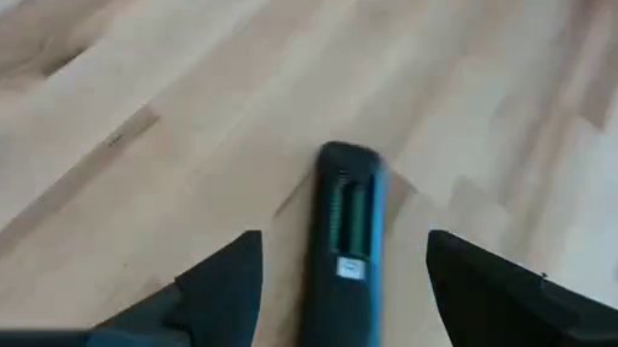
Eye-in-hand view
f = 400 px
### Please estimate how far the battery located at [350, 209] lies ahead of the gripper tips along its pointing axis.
4.0 in

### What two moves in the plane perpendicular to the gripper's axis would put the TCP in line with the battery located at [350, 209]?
0.4 in right, then 1.2 in down

